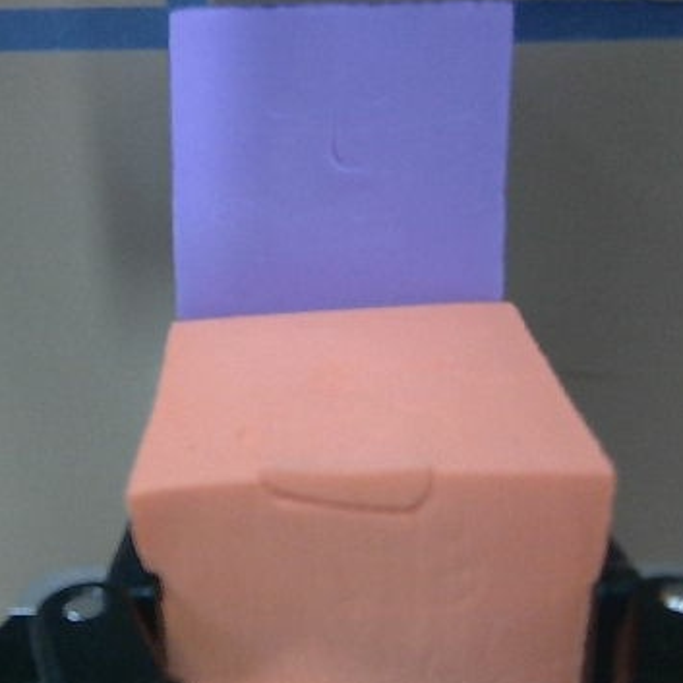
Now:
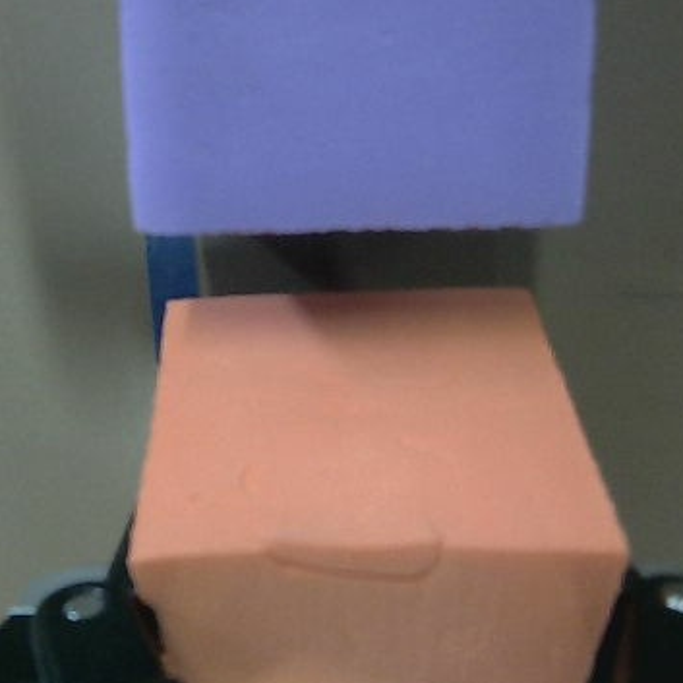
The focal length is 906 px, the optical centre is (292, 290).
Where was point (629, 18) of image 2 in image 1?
[558, 170]
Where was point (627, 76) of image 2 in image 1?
[555, 214]
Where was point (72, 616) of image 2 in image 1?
on the gripper
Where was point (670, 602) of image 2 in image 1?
on the gripper
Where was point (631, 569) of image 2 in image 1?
on the gripper
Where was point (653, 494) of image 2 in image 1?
hidden
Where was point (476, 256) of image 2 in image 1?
hidden
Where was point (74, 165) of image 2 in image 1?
[119, 252]
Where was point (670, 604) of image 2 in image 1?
on the gripper
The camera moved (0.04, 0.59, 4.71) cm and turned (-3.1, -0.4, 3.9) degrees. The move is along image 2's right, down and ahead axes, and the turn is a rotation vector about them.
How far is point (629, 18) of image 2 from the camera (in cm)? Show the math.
Match in image 1: (558, 170)
Lens distortion: small
Corrected for the turn = (558, 170) rotated by (3.1, 0.4, -3.9) degrees = (557, 101)
Disparity in y = 101 - 18 = 83 px
Pixels from centre = 101 - 290 = -189 px
Depth = (focal length * move down - pixels from centre * move ahead) / disparity = (906 * 0.59 - (-189) * 4.71) / 83 = (534.54 - (-890.19)) / 83 = 1424.73 / 83 = 17.2 cm
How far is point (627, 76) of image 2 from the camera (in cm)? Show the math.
Match in image 1: (555, 214)
Lens distortion: small
Corrected for the turn = (555, 214) rotated by (3.1, 0.4, -3.9) degrees = (556, 146)
Disparity in x = 556 - 627 = -71 px
Pixels from centre = 556 - 292 = 264 px
Depth = (focal length * move right - pixels from centre * move ahead) / disparity = (906 * 0.04 - 264 * 4.71) / (-71) = (36.24 - 1243.44) / (-71) = -1207.2 / (-71) = 17.0 cm
